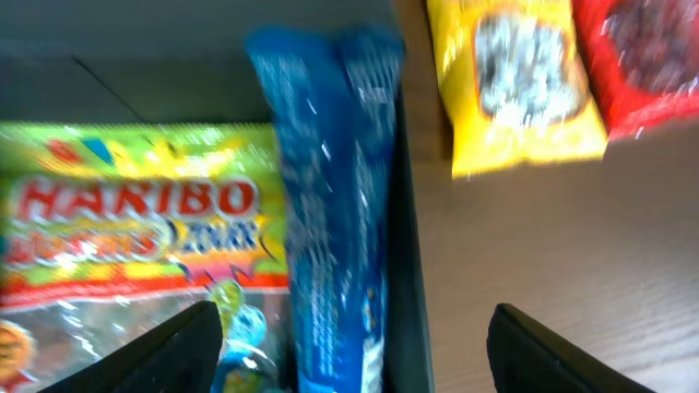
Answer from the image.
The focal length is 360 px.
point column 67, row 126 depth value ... 0.18 m.
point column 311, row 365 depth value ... 0.16 m.
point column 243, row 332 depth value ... 0.18 m.
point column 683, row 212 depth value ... 0.27 m.
